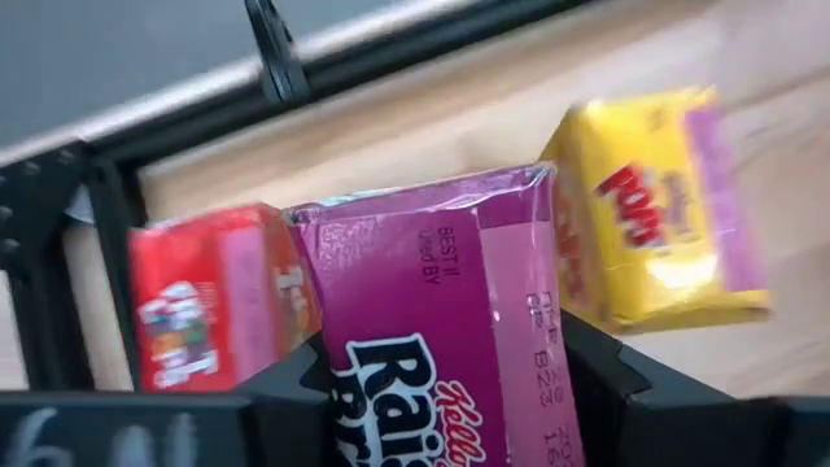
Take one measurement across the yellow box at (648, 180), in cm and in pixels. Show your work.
True size: about 7.3 cm
Edges: (638, 97), (668, 328)
Apparent size = sqrt((668 - 638)^2 + (328 - 97)^2) = 233 px
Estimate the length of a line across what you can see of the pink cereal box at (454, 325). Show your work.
True size: about 3.6 cm
Edges: (324, 339), (559, 315)
Apparent size = sqrt((559 - 324)^2 + (339 - 315)^2) = 236 px
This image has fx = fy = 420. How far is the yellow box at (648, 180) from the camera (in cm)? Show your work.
Distance from the camera = focal length * true size / apparent size = 420 * 7.3 / 233 = 13.2 cm
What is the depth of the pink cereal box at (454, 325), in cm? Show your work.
Distance from the camera = focal length * true size / apparent size = 420 * 3.6 / 236 = 6.4 cm
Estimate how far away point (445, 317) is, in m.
0.062
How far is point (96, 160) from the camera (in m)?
0.245
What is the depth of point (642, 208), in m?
0.126
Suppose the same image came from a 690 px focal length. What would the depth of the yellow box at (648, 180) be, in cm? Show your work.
Distance from the camera = focal length * true size / apparent size = 690 * 7.3 / 233 = 21.6 cm
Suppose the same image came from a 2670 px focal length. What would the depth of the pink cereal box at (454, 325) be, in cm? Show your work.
Distance from the camera = focal length * true size / apparent size = 2670 * 3.6 / 236 = 40.7 cm
